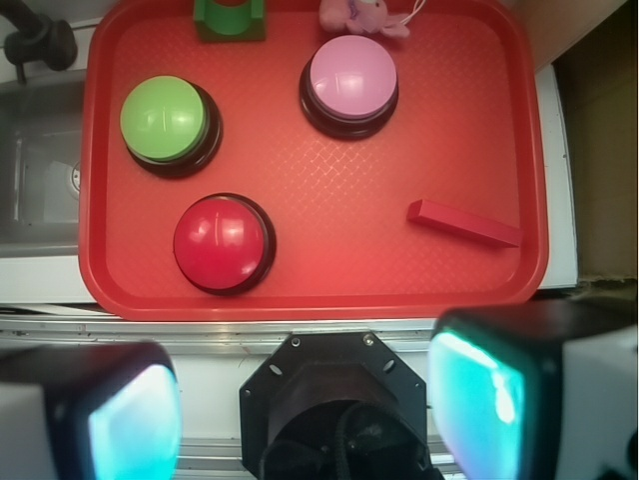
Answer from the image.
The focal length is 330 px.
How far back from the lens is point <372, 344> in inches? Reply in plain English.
The depth is 11.0 in.
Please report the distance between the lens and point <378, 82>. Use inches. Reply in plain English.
10.8 in.
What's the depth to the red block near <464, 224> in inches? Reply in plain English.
11.1 in or so.
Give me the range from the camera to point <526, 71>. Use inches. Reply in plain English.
11.7 in or so.
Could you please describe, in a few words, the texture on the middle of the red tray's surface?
A fine crisscross diamond texture
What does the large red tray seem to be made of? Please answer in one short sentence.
The tray seems to be made of plastic.
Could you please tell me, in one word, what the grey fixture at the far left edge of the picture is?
Sink
